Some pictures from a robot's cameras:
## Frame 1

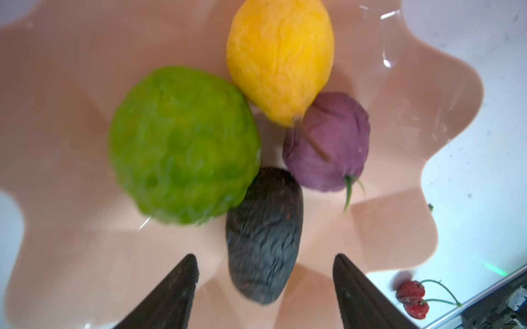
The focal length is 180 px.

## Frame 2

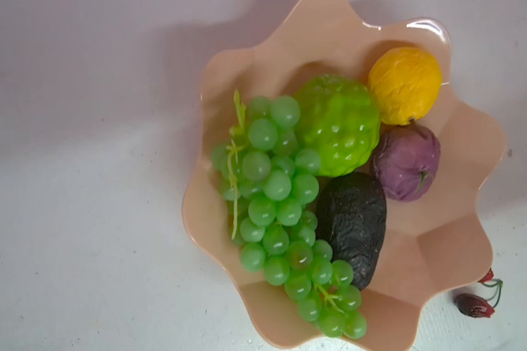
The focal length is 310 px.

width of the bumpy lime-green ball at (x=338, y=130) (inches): 2.3
